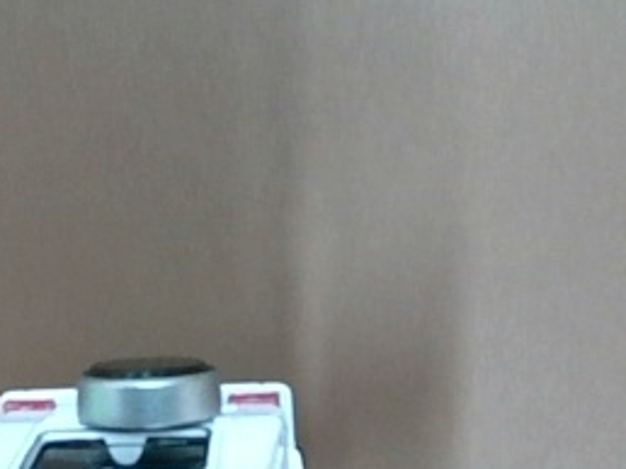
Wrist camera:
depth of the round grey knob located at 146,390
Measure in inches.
approximately 5.2 inches
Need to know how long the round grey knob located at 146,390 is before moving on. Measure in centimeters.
approximately 2.0 centimeters
